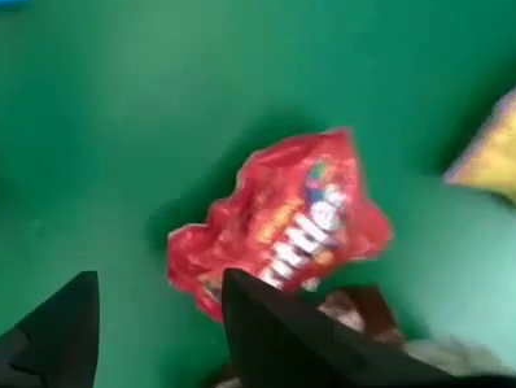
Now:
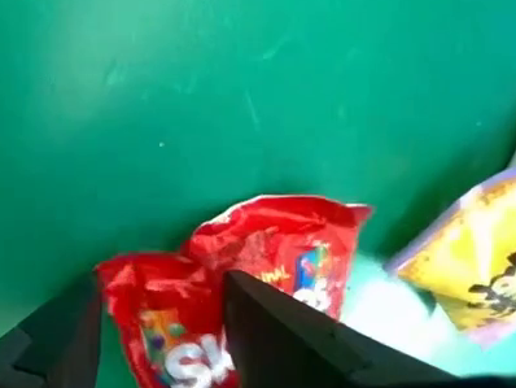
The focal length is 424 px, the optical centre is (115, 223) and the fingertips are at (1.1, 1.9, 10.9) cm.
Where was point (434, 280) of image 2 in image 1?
[489, 179]
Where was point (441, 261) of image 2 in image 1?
[492, 162]
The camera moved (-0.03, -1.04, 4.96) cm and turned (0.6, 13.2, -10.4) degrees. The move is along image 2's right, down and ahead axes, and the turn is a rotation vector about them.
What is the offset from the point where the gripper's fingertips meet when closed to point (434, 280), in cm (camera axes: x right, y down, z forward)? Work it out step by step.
Same point in image 1: (489, 179)
Lens distortion: small
Without the rotation = (489, 179) rotated by (-0.6, -13.2, 10.4) degrees = (344, 240)
Shift in x = 344 − 434 = -90 px
Pixels from centre = 344 − 115 = 229 px
Depth = (focal length × move right − pixels from centre × move ahead) / shift = (424 × (-0.03) − 229 × 4.96) / (-90) = (-12.72 − 1135.84) / (-90) = -1148.56 / (-90) = 12.8 cm
Right of the camera ≈ 9.8 cm
Down from the camera ≈ 1.7 cm
From the fingertips = (right, down, depth) − fingertips = (9.8, 1.7, 12.8) − (1.1, 1.9, 10.9) = (8.7, -0.2, 1.9) cm
Between the fingers? no
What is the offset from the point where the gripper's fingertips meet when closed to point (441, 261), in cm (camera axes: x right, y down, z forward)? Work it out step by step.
Same point in image 1: (492, 162)
Lens distortion: small
Without the rotation = (492, 162) rotated by (-0.6, -13.2, 10.4) degrees = (348, 226)
Shift in x = 348 − 441 = -93 px
Pixels from centre = 348 − 115 = 233 px
Depth = (focal length × move right − pixels from centre × move ahead) / shift = (424 × (-0.03) − 233 × 4.96) / (-93) = (-12.72 − 1155.68) / (-93) = -1168.4 / (-93) = 12.6 cm
Right of the camera = (x − centre x) × depth / focal length = (441 − 115) × 12.6 / 424 = 9.7 cm
Down from the camera = (y − centre y) × depth / focal length = (261 − 223) × 12.6 / 424 = 1.1 cm
From the fingertips = (right, down, depth) − fingertips = (9.7, 1.1, 12.6) − (1.1, 1.9, 10.9) = (8.6, -0.8, 1.7) cm
Between the fingers? no
